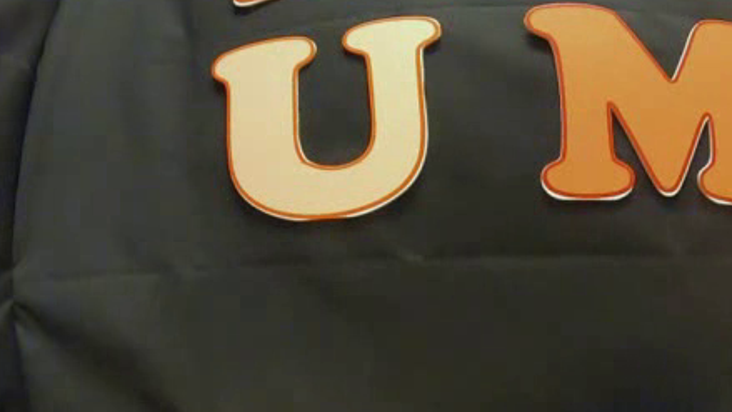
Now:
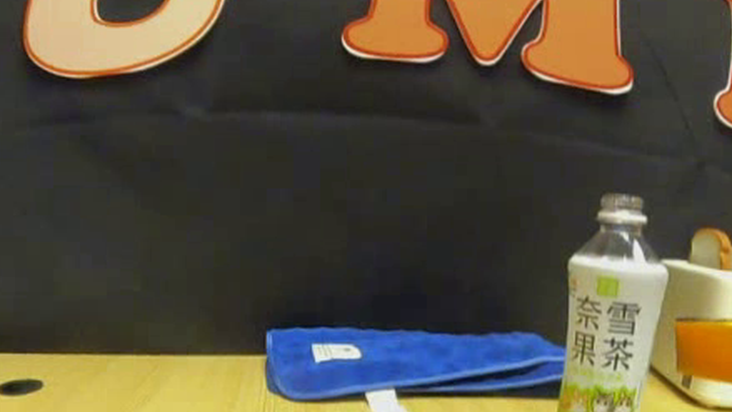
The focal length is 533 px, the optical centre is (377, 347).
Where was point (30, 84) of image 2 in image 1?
[245, 222]
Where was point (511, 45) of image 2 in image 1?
[688, 173]
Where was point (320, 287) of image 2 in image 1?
out of view
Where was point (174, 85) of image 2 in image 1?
[389, 229]
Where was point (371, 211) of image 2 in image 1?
[581, 341]
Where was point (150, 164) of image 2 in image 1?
[378, 304]
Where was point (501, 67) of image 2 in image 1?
[682, 196]
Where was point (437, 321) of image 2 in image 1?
out of view
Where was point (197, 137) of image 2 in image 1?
[420, 279]
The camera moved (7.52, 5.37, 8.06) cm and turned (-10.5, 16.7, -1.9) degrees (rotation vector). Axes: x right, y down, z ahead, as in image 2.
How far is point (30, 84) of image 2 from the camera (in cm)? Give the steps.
Match in image 1: (245, 222)
Lens distortion: too large to triangulate
Depth ≈ 47.0 cm
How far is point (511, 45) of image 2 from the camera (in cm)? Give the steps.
Match in image 1: (688, 173)
Lens distortion: too large to triangulate
Depth ≈ 52.5 cm
